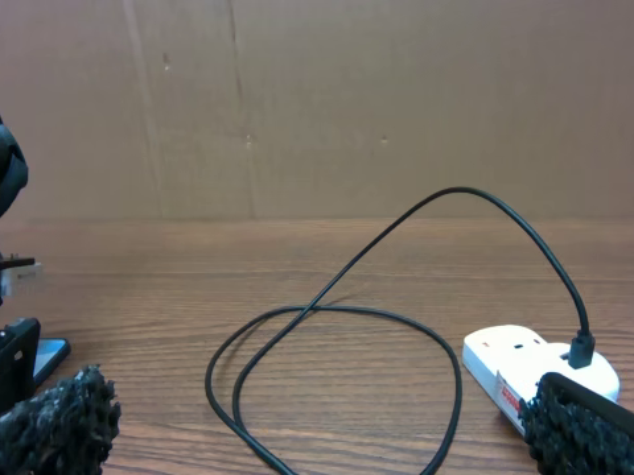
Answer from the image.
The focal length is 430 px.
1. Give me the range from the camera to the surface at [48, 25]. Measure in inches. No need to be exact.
23 inches
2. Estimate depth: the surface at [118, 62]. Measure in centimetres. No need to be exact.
59 centimetres
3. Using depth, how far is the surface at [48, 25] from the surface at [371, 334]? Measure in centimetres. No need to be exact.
58 centimetres
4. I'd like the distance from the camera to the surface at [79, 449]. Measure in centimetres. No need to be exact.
8 centimetres
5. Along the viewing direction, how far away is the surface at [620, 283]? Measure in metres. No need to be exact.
0.44 metres
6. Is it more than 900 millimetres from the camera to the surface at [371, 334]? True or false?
false
